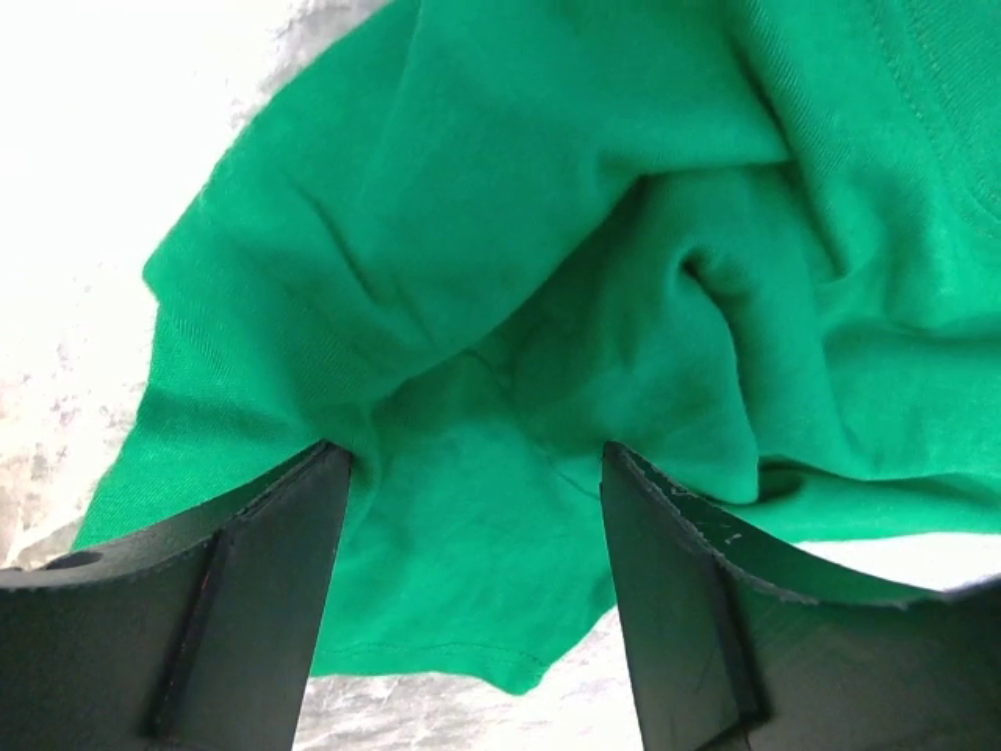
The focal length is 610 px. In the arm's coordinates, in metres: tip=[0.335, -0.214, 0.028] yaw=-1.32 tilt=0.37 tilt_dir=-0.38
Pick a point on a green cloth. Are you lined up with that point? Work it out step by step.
Green cloth: pixel (526, 233)
Where the gripper would land: (464, 418)
Error right in the image ≈ 0.009 m
Error up in the image ≈ 0.059 m
Image right, in the arm's axes = (cos(yaw), sin(yaw)) = (cos(-1.32), sin(-1.32)) = (0.248, -0.969)
Image up, in the arm's axes = (-sin(yaw), cos(yaw)) = (0.969, 0.248)
Move = error right × image right + error up × image up = 0.009 × (0.248, -0.969) + 0.059 × (0.969, 0.248) = (0.059, 0.006) m
New position = tip + move = (0.335, -0.214) + (0.059, 0.006) = (0.394, -0.208) m
Distance to move = √(0.059² + 0.006²) = 0.059 m
Lined up (within 0.02 m)? 0.059 ≥ 0.02, so no
